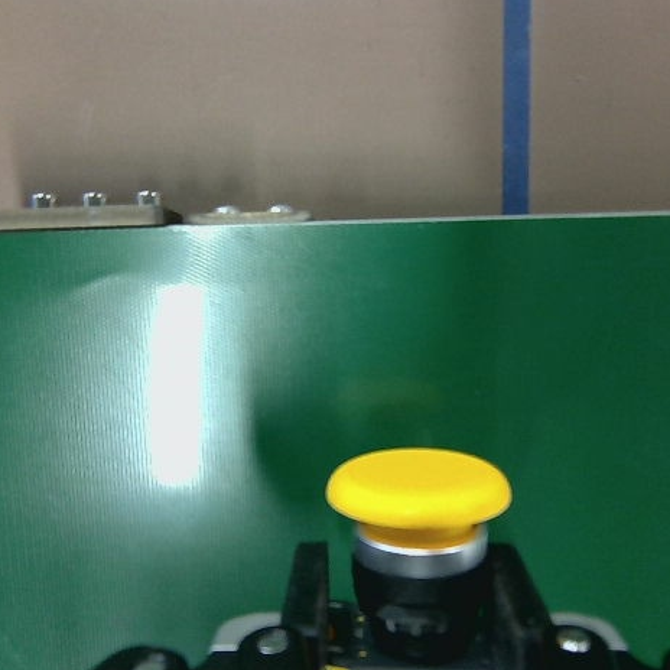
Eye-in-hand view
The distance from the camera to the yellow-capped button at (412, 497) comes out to 14 cm.
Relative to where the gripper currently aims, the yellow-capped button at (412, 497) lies 0 cm left and 3 cm up.
